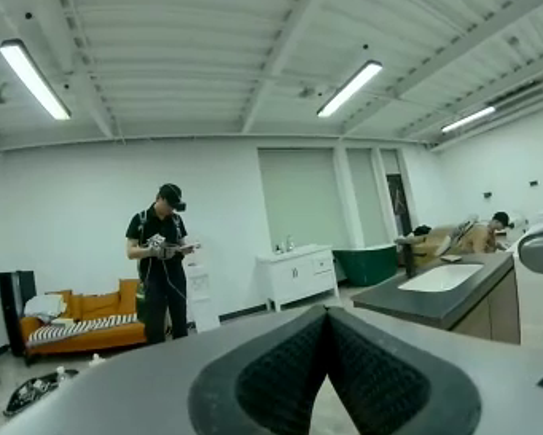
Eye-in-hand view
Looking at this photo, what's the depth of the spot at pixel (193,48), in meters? ~1.918 m
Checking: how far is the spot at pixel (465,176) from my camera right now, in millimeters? ~4478 mm
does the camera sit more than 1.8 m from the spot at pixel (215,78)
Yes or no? yes
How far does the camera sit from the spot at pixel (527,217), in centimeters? ~322.0 cm
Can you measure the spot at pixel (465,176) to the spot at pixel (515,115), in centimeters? ~185.9 cm
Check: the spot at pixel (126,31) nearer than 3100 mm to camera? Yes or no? yes
